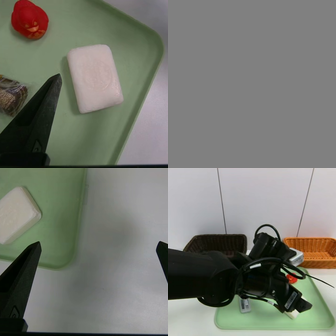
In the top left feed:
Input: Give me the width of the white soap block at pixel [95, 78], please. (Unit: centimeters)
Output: about 5.8 cm
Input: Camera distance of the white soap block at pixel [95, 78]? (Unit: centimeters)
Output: about 18.9 cm
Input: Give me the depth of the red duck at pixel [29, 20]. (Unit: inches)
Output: about 7.0 in
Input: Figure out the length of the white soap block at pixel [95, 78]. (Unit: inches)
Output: about 3.3 in
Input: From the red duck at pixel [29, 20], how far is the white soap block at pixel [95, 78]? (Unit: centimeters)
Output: about 10.5 cm
